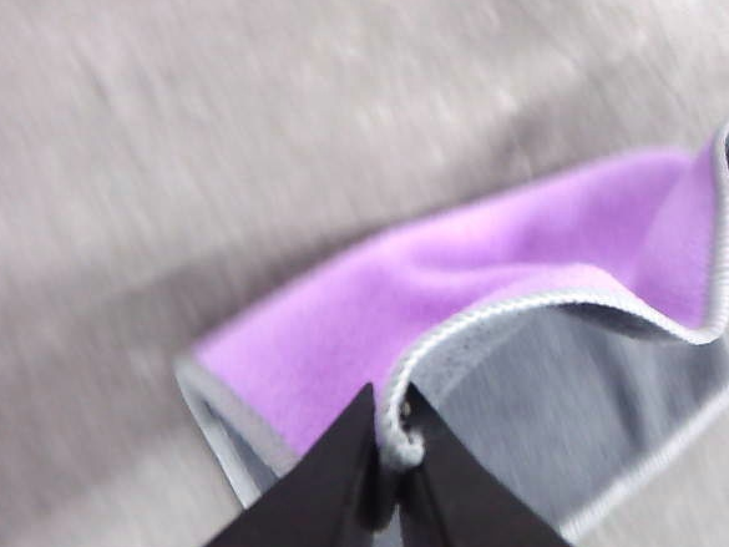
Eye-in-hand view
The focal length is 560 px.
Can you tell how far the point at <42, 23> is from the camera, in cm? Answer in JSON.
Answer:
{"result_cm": 19.1}
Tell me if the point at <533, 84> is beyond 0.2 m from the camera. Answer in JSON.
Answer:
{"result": true}
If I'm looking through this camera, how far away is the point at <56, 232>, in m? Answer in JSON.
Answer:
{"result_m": 0.180}
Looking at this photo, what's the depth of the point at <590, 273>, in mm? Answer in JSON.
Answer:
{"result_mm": 188}
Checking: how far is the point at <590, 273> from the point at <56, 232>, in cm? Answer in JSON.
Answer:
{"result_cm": 17.1}
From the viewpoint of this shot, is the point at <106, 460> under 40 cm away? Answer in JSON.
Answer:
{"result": true}
